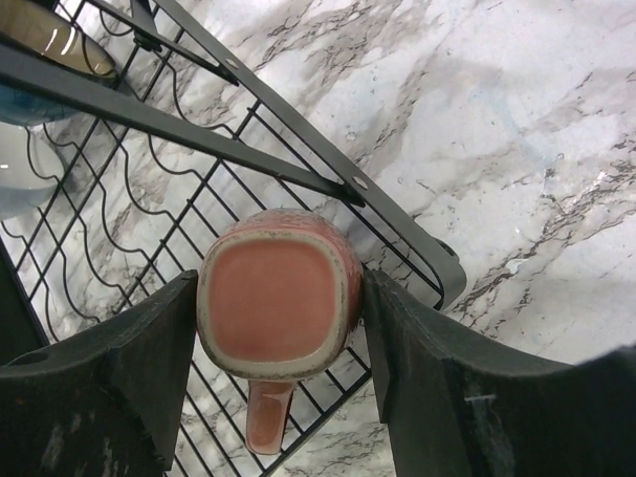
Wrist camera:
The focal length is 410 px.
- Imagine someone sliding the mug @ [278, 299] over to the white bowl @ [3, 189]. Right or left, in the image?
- Left
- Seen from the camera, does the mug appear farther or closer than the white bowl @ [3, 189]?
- Closer
